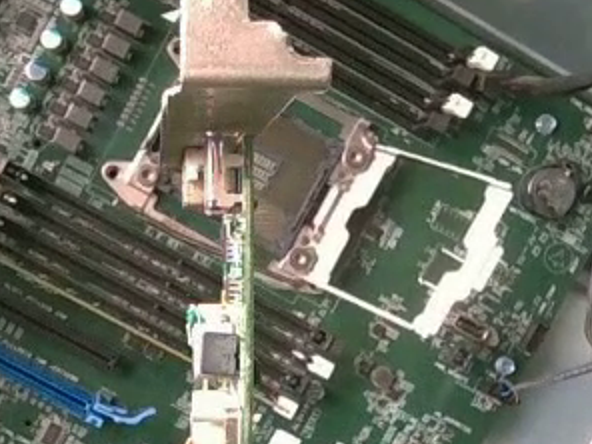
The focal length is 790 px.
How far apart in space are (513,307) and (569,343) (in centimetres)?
3.3

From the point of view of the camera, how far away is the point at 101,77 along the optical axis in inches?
12.28

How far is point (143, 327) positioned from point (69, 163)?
2.85 inches

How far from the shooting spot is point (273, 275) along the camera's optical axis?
1.058 ft

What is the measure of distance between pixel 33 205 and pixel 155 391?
0.090 metres

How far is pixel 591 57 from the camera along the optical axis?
0.324 m

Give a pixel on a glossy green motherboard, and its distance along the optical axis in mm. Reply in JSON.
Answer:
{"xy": [387, 411], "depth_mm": 334}

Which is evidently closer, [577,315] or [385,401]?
[385,401]

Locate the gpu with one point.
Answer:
(221, 431)

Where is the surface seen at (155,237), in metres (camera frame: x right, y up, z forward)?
(-0.057, -0.006, 0.316)

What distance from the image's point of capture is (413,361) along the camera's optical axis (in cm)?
33.7

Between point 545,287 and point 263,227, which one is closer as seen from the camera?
point 263,227

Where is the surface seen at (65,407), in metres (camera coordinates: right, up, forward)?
(-0.093, -0.075, 0.304)

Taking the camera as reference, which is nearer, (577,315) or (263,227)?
(263,227)

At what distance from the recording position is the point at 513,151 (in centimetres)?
34.8

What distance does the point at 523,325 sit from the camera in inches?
13.64

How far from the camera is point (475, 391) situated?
0.341 m

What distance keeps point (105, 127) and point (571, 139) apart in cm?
19.2

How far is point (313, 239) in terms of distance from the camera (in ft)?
1.069
